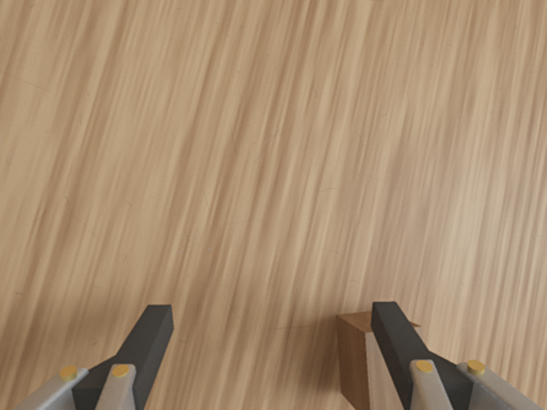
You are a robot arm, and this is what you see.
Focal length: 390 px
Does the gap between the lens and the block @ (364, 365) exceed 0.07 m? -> yes
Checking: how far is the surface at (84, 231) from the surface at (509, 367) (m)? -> 0.226 m
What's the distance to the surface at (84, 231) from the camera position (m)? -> 0.171 m
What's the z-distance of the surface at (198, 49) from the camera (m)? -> 0.186 m
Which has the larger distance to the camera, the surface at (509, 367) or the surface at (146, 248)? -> the surface at (509, 367)
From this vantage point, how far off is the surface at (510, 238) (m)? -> 0.211 m
